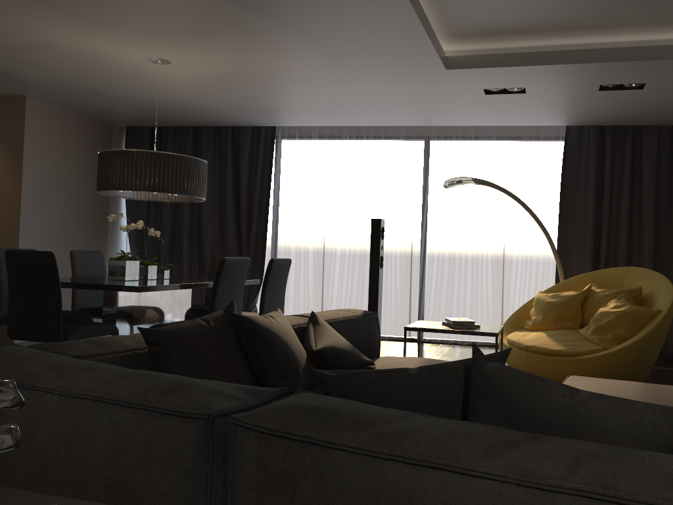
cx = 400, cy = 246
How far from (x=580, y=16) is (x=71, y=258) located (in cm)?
450

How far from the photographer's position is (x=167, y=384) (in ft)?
4.33

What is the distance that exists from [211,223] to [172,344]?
18.0 ft

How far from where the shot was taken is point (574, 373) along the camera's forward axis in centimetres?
413

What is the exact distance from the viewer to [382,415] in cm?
113

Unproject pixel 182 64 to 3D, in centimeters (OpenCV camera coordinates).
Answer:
(-176, -147, 467)

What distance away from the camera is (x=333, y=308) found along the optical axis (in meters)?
7.11

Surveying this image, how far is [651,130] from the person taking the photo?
20.4 feet

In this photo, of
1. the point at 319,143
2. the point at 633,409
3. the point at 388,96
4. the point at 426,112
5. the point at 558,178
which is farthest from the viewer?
the point at 319,143

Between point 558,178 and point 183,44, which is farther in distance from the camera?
point 558,178

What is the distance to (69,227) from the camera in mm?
6490

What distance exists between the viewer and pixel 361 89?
5.20m

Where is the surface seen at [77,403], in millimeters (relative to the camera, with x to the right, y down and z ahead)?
(-733, 356, 1315)

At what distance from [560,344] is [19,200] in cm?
540

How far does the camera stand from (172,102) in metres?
5.91

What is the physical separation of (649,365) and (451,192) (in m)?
3.39

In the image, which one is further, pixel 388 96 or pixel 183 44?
pixel 388 96

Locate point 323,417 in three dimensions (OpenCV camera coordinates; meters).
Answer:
(-0.15, 0.33, 1.12)

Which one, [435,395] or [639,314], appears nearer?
[435,395]

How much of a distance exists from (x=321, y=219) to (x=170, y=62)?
291cm

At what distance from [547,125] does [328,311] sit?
390 centimetres

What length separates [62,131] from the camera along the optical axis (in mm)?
6338

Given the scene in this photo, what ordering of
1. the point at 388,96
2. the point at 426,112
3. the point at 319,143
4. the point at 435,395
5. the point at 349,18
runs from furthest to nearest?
the point at 319,143, the point at 426,112, the point at 388,96, the point at 349,18, the point at 435,395
